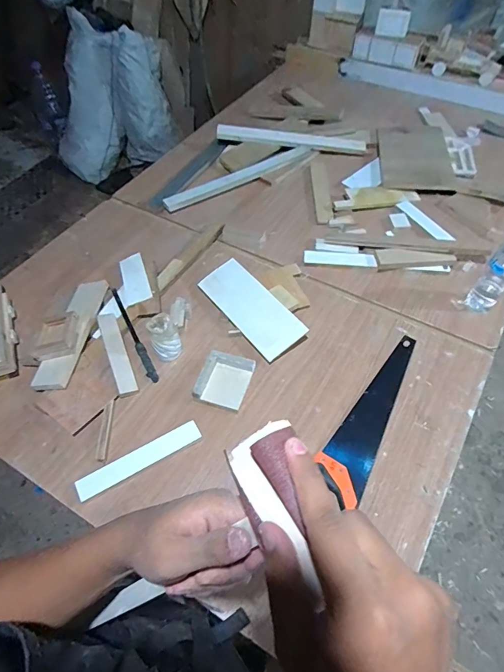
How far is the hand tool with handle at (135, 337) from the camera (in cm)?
95.3
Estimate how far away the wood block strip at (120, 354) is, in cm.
90.6
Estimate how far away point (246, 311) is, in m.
0.967
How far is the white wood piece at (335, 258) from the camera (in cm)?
108.3
